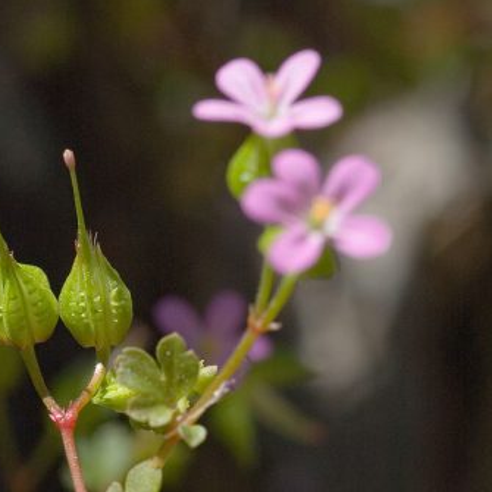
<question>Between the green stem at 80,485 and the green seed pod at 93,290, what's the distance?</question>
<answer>13 mm</answer>
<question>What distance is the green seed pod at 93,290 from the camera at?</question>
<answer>112 mm</answer>
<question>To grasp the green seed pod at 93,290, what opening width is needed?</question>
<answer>5 mm</answer>
